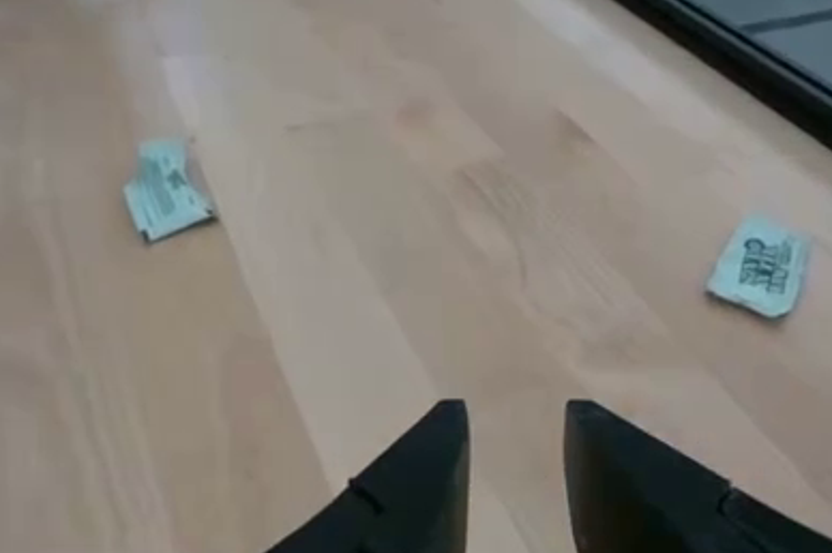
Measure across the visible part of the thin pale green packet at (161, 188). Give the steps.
Actual span ≈ 3.0 cm
Edge pixels: (128, 205), (190, 175)
Apparent span = √((190 − 128)² + (205 − 175)²) = 69 px
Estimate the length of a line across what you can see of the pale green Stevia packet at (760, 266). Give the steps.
Actual span ≈ 3.3 cm
Edge pixels: (724, 250), (801, 284)
Apparent span = √((801 − 724)² + (284 − 250)²) = 84 px
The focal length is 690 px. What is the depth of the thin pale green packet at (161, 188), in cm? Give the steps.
Distance from the camera = focal length × actual span / apparent span = 690 × 3.0 / 69 = 30.0 cm
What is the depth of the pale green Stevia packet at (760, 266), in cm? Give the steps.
Distance from the camera = focal length × actual span / apparent span = 690 × 3.3 / 84 = 27.1 cm
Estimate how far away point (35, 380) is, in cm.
23.8
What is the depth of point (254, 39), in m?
0.42
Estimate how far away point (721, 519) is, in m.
0.07
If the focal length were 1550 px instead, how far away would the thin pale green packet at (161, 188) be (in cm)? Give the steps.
Distance from the camera = focal length × actual span / apparent span = 1550 × 3.0 / 69 = 67.4 cm
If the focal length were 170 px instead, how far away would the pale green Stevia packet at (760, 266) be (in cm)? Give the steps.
Distance from the camera = focal length × actual span / apparent span = 170 × 3.3 / 84 = 6.7 cm
